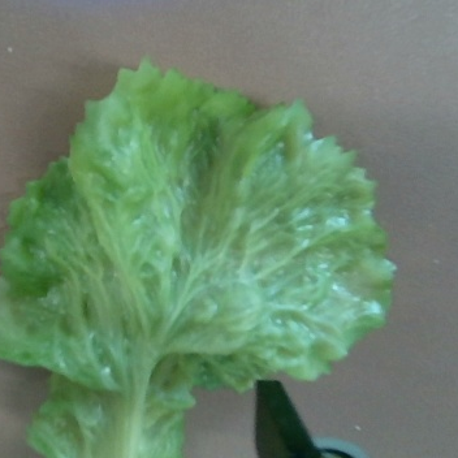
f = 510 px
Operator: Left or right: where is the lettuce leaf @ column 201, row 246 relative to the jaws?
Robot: right
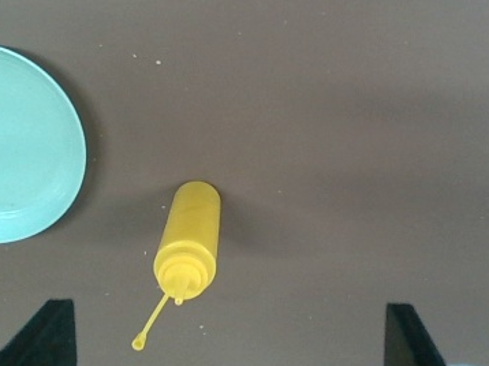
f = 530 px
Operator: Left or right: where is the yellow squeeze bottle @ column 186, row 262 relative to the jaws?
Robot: left
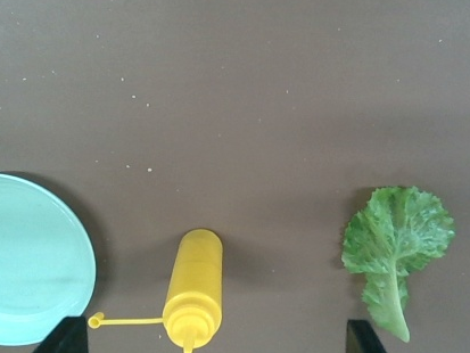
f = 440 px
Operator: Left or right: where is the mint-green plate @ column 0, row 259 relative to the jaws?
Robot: left
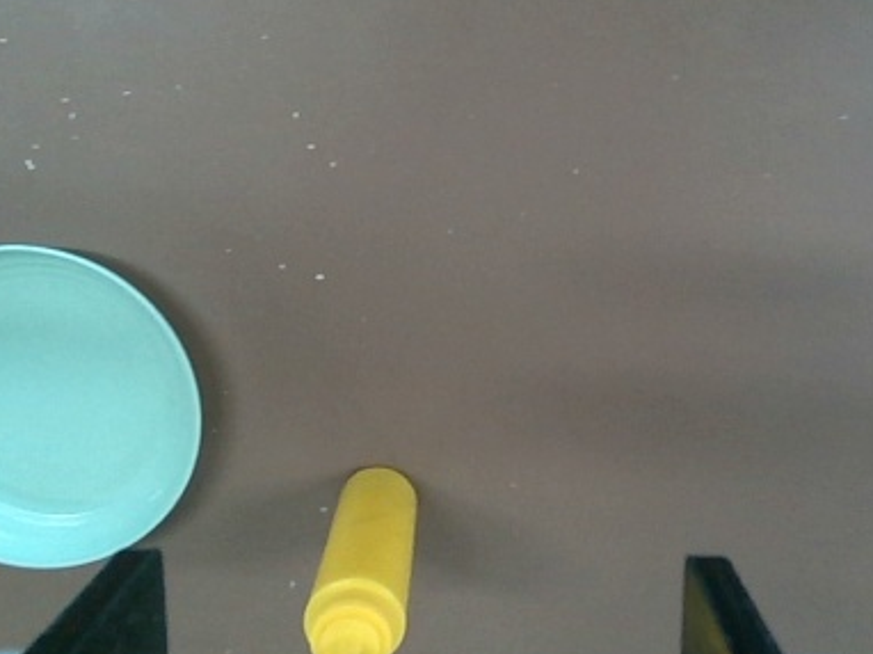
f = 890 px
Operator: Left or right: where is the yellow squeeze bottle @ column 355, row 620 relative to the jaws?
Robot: left
